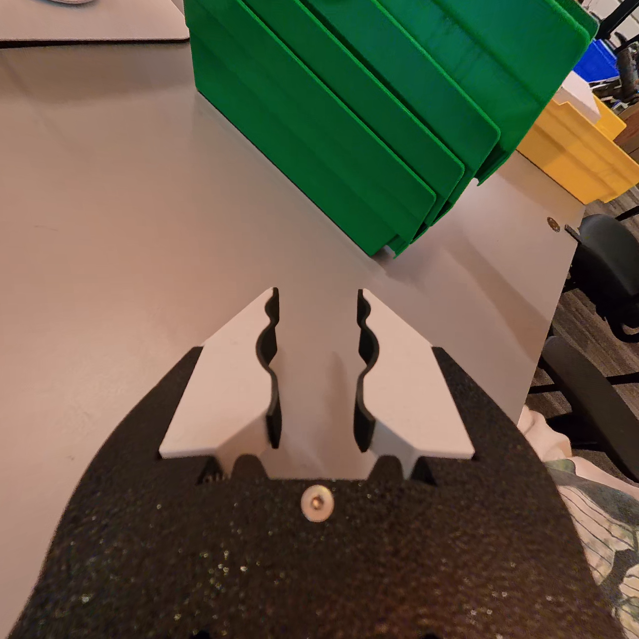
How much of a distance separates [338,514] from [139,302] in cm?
20.6

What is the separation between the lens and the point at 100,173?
0.219m

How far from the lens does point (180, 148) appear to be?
257 mm

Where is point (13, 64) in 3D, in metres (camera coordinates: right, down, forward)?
(-0.254, -0.212, 0.223)

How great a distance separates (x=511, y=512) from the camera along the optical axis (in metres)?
0.052

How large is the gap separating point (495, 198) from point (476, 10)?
0.402m

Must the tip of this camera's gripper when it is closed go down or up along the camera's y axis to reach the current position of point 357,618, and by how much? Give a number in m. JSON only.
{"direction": "down", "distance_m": 0.057}

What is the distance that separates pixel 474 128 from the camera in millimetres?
168

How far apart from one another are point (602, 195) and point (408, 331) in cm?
84.3

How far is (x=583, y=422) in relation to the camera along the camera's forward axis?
421mm

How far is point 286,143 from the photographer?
0.264 metres

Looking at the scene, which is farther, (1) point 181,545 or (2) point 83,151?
(2) point 83,151

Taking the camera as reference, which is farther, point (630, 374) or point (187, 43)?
point (630, 374)

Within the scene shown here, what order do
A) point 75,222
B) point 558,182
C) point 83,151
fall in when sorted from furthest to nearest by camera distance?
point 558,182
point 83,151
point 75,222

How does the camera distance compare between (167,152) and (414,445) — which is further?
(167,152)

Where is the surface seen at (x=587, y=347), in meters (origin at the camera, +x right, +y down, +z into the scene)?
(1.799, 0.189, 1.799)

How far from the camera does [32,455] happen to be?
0.488 feet

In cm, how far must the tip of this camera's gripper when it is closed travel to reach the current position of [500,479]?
11.4

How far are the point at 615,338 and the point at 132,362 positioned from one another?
115.89 inches

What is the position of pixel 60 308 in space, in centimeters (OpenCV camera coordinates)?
(-17.1, -0.7, 17.7)

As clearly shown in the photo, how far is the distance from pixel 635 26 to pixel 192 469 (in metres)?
6.740

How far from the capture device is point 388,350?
93mm

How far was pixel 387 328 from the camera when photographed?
10.3 cm

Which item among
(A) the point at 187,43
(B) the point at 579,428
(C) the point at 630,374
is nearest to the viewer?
(A) the point at 187,43

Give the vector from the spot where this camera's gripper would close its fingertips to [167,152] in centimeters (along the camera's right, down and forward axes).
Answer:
(-14.2, -14.1, 9.7)

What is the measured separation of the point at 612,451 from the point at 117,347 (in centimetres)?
63.5

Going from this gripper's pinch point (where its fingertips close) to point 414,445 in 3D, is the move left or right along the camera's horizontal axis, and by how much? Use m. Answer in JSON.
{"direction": "right", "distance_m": 0.023}
